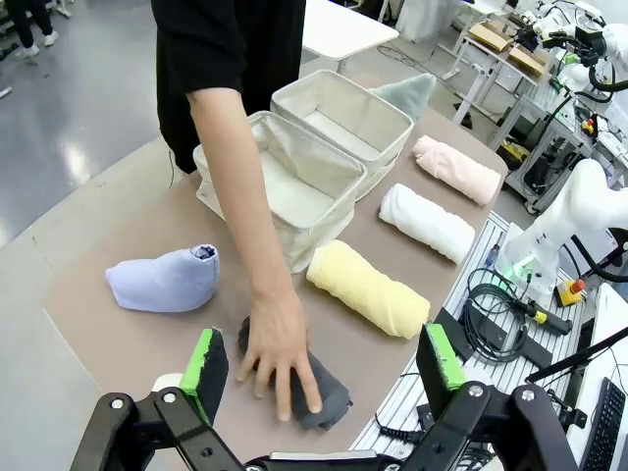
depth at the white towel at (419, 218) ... 0.71 m
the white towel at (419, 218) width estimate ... 0.08 m
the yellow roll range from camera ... 0.61 m
